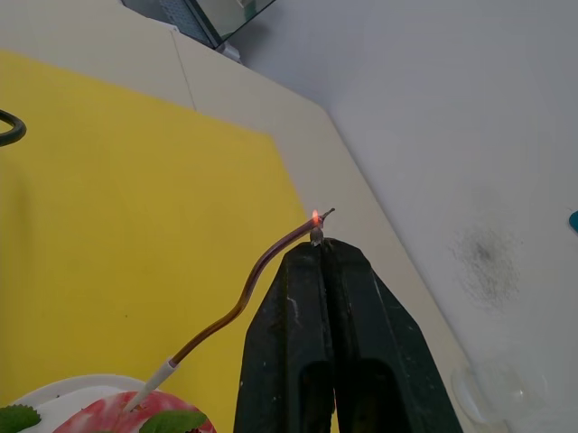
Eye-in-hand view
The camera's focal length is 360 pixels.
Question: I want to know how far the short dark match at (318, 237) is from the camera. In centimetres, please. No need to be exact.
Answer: 9 cm.

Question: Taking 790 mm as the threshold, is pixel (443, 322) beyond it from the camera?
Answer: No.

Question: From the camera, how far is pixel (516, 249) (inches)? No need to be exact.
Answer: 21 in.

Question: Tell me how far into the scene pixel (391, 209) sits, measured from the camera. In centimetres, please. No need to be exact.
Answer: 67 cm.

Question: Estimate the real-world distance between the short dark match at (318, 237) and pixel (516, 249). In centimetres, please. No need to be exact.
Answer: 55 cm.

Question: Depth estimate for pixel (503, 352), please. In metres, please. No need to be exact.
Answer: 0.51 m.

